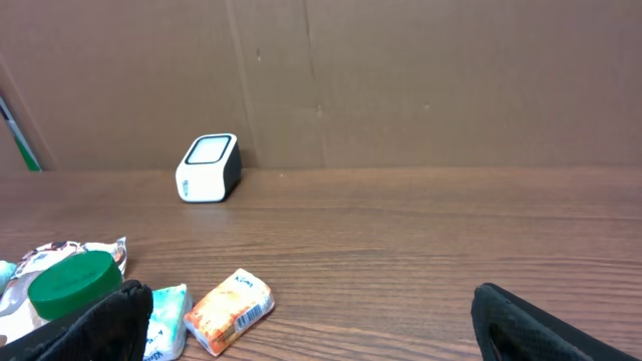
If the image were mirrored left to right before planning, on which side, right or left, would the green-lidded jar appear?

right

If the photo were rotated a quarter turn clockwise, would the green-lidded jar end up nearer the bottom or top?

top

